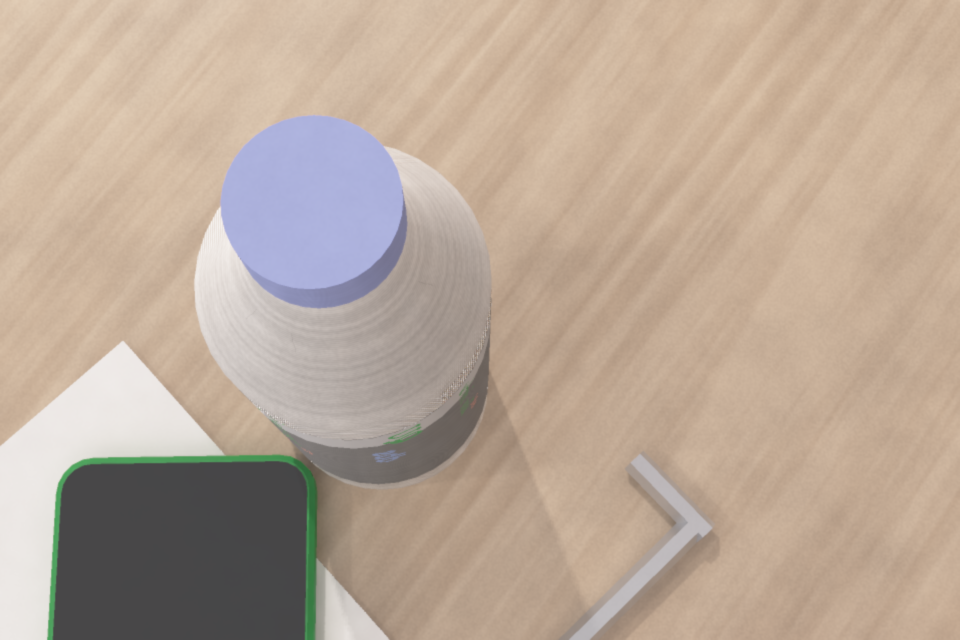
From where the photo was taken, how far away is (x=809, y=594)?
0.364 metres

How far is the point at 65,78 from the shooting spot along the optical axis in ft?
1.309

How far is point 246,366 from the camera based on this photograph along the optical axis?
0.253m

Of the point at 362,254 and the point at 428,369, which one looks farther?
the point at 428,369

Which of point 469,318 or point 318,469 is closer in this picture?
point 469,318

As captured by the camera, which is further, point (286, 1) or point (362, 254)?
point (286, 1)

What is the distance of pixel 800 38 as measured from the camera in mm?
402

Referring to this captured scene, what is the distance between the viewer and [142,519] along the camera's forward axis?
359 millimetres

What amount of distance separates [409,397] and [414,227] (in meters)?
0.036

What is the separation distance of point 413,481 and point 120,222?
0.385 feet

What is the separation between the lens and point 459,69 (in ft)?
1.312

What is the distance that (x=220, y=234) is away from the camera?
0.831 feet

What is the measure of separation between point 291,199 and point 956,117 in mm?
255

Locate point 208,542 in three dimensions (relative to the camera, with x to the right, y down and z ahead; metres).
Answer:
(-0.074, 0.061, 0.357)

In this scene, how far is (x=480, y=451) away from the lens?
0.373 metres

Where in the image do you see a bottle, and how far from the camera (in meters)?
[349, 301], 0.224 meters

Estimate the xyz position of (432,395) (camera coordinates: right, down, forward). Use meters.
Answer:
(-0.009, 0.015, 0.259)

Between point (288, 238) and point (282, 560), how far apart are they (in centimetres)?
16.4
